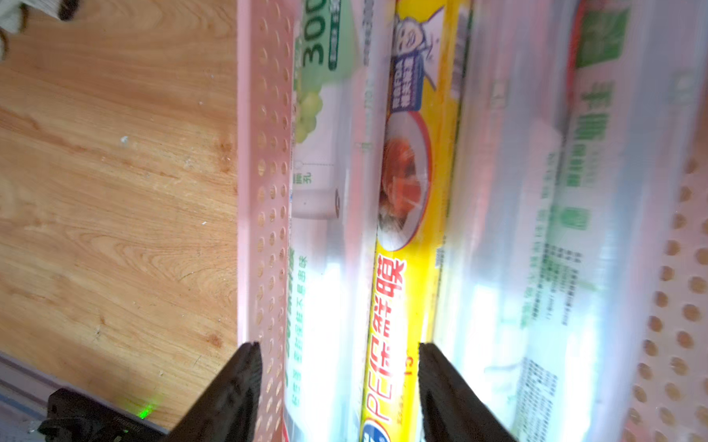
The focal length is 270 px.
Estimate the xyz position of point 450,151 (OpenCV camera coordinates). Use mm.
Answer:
(47, -32, 131)

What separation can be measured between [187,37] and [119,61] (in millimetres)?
72

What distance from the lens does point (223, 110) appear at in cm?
22.2

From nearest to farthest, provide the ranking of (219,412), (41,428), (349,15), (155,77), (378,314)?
(219,412)
(349,15)
(378,314)
(155,77)
(41,428)

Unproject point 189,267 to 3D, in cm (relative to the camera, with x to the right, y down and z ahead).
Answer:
(-15.9, 4.1, 25.1)

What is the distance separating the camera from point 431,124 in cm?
12.5

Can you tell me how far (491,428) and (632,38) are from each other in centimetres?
13.5

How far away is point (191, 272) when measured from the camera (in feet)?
0.827

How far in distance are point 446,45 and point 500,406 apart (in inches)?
6.66

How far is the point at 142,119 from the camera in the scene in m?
0.233

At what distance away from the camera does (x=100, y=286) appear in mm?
270

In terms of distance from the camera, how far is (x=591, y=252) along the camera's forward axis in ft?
0.389

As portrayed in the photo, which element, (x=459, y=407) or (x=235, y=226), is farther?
(x=235, y=226)

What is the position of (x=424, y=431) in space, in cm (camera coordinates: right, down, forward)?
(2.0, 5.7, 8.0)

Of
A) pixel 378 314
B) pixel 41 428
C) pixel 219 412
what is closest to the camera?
pixel 219 412

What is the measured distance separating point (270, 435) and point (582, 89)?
0.257 metres

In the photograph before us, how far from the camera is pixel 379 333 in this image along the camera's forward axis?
0.503ft

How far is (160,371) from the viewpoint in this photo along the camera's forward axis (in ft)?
0.905

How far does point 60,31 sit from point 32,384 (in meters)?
0.367

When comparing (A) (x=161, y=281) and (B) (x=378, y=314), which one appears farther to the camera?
(A) (x=161, y=281)

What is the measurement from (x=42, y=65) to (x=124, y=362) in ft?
0.946

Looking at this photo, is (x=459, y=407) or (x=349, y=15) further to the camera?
(x=349, y=15)

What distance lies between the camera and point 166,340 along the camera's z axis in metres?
0.269
